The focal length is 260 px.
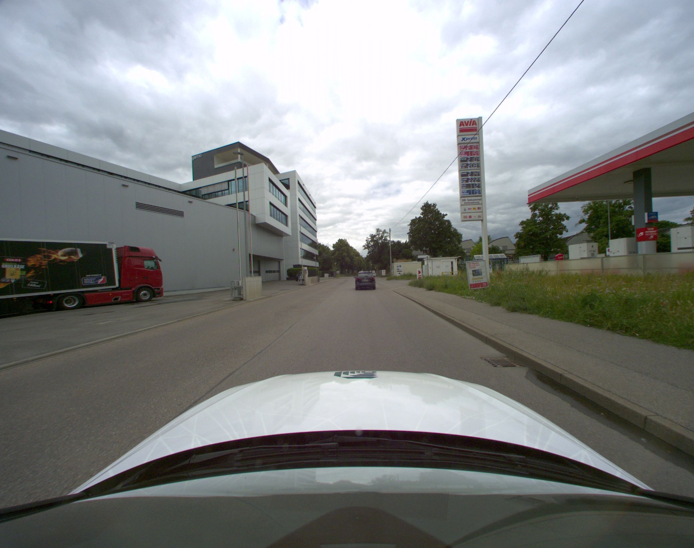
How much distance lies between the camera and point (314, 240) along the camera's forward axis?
73.8 meters

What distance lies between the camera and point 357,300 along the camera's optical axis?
550 inches

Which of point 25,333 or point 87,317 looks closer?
point 25,333

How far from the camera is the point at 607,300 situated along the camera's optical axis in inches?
212

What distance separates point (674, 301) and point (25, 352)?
13.3 metres

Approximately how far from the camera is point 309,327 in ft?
24.5

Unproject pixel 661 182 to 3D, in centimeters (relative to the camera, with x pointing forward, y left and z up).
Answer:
(1298, -1549, 447)

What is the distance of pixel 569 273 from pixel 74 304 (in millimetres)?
26316

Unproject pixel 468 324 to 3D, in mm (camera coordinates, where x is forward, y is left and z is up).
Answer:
(6646, -2979, -1306)

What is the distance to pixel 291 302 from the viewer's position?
14220 millimetres

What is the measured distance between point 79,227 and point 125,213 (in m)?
3.14

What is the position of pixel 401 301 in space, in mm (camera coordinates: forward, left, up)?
(12513, -2395, -1399)

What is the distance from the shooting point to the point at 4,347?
6029mm

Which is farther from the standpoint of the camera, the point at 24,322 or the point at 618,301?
the point at 24,322

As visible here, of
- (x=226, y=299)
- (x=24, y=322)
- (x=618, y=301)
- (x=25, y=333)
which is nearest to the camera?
(x=618, y=301)

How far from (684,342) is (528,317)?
2822 millimetres

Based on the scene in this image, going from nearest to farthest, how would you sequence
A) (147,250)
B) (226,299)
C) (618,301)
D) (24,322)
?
(618,301) < (24,322) < (226,299) < (147,250)

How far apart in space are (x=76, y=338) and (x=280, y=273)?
41.0 metres

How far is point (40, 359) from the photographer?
5078mm

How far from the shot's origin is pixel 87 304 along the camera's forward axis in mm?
15324

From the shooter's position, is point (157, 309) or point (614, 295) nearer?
point (614, 295)

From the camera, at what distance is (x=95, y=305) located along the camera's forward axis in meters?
15.7

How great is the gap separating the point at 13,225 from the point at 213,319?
16828 mm
